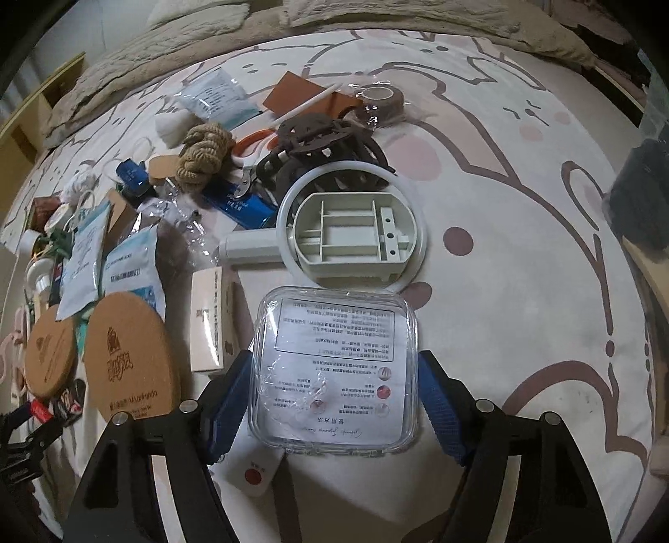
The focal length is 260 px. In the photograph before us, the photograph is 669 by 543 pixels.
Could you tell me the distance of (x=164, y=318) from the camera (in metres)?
0.120

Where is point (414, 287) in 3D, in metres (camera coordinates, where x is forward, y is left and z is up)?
(0.135, -0.042, 0.000)

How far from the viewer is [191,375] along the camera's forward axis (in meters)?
0.123

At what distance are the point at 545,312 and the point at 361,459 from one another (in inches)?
5.25

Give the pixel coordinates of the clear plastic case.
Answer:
(335, 368)

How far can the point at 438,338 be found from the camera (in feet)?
0.404

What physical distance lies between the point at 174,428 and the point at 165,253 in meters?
0.107

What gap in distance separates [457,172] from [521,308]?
0.111 m

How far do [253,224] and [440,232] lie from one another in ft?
0.386

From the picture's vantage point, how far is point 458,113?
0.655ft

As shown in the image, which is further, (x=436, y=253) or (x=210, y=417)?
(x=436, y=253)

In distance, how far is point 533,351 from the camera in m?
0.111

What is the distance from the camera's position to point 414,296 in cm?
13.3

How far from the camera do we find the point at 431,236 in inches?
5.79

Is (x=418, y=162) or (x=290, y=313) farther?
(x=418, y=162)

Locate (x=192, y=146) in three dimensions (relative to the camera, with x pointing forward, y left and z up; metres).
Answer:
(0.152, 0.109, 0.107)

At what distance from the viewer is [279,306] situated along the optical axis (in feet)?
0.376

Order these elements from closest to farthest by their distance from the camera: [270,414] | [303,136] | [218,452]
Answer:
[218,452] → [270,414] → [303,136]
